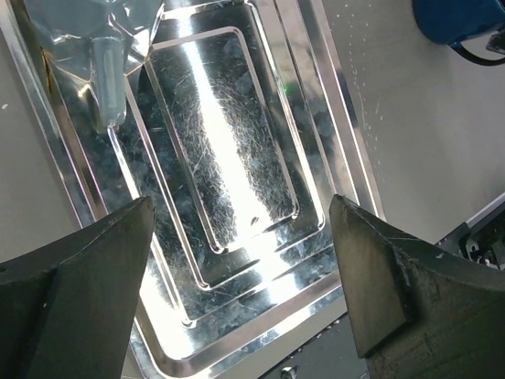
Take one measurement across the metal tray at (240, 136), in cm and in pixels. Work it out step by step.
Actual size ≈ 26.2 cm
Opposite edges: (63, 180), (340, 70)
Apparent size = sqrt((340 - 63)^2 + (180 - 70)^2) = 298 px
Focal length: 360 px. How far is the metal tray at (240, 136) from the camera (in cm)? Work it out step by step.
Depth = focal length * actual size / apparent size = 360 * 26.2 / 298 = 31.7 cm
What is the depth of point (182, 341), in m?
0.285
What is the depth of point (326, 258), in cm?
34.0
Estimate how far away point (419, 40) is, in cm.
39.4
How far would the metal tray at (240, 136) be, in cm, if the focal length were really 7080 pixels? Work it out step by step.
Depth = focal length * actual size / apparent size = 7080 * 26.2 / 298 = 622.5 cm
